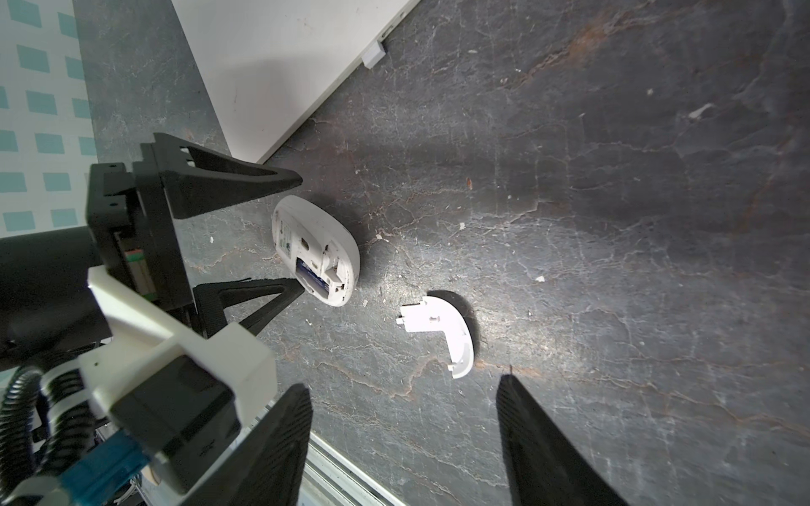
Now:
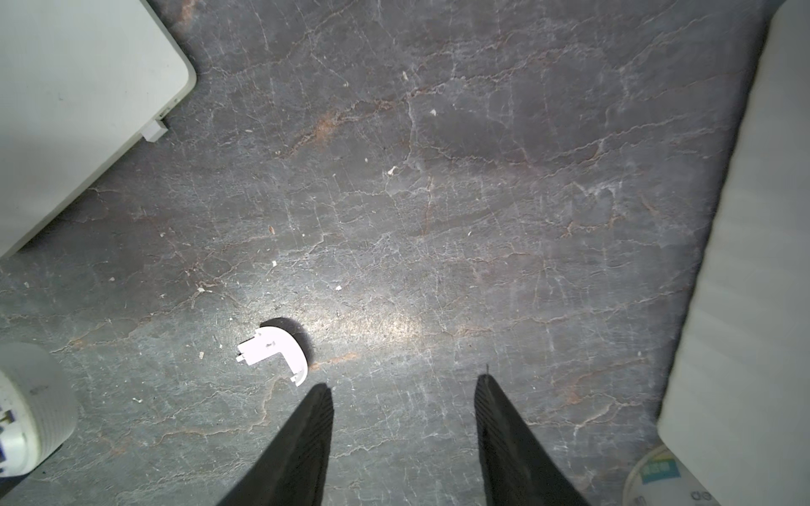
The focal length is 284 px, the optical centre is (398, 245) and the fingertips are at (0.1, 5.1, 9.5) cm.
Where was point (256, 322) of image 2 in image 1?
[425, 289]
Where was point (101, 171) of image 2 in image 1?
[320, 101]
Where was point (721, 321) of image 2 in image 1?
out of view
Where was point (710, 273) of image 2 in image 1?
out of view
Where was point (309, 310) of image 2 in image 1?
[490, 296]
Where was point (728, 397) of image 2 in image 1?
out of view
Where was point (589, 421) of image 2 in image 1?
out of view
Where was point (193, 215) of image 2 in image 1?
[388, 155]
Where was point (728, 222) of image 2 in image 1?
out of view
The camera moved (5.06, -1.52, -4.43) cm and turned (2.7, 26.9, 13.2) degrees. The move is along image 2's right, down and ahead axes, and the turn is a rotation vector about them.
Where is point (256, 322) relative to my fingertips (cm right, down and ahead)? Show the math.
In image 1: (425, 289)
Lens distortion: small
Corrected for the turn = (425, 289) rotated by (-2.7, -26.9, -13.2) degrees = (299, 314)
Shift in x = 299 − 256 = 43 px
Pixels from centre = 299 − 398 = -99 px
Depth = (focal length × move right − pixels from centre × move ahead) / shift = (284 × 5.06 − (-99) × (-4.43)) / 43 = (1437.04 − 438.57) / 43 = 998.47 / 43 = 23.2 cm
Right of the camera ≈ -11.6 cm
Down from the camera ≈ 5.9 cm
From the fingertips = (right, down, depth) − fingertips = (-11.6, 5.9, 23.2) − (0.1, 5.1, 9.5) = (-11.7, 0.8, 13.7) cm
Would the fingertips close on that exact spot? no
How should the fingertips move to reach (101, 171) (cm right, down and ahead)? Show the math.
In image 1: (320, 101)
Lens distortion: small, but non-square pixels can throw off triangulation
Estimated depth ≈ 20.2 cm
Right of the camera ≈ -21.3 cm
Down from the camera ≈ -4.9 cm
From the fingertips = (right, down, depth) − fingertips = (-21.3, -4.9, 20.2) − (0.1, 5.1, 9.5) = (-21.4, -10.0, 10.7) cm
Would the fingertips close on that exact spot? no
